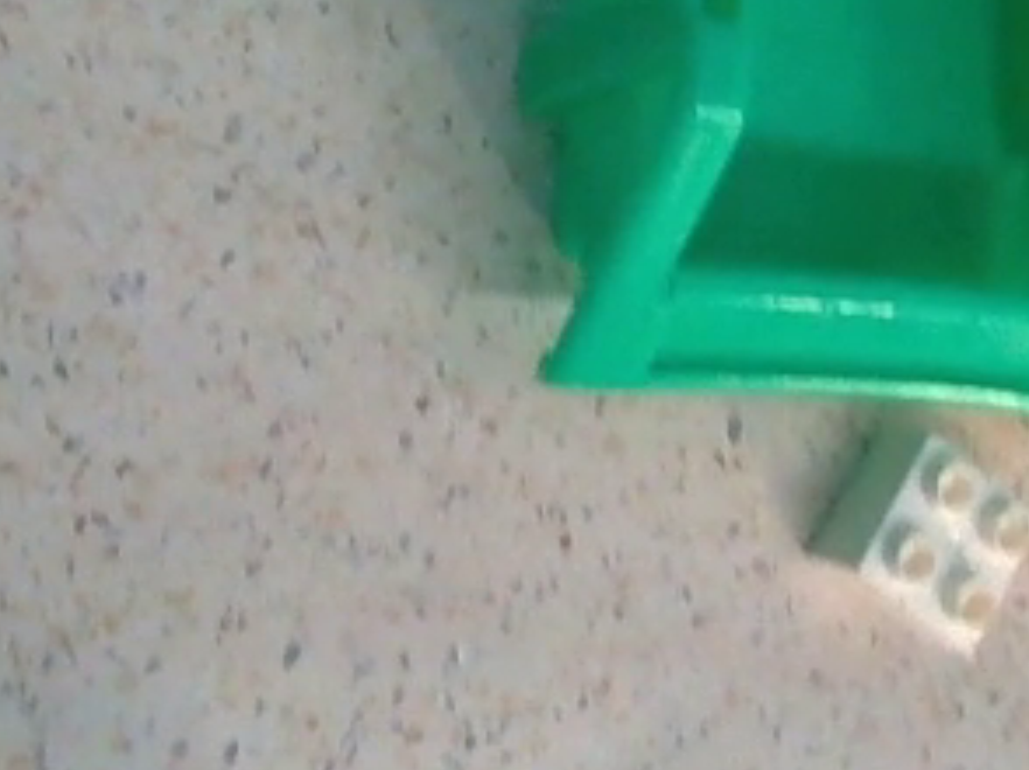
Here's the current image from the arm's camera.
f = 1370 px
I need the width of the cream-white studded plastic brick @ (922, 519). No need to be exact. 35mm
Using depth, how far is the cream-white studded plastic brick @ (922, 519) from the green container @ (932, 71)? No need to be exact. 95mm
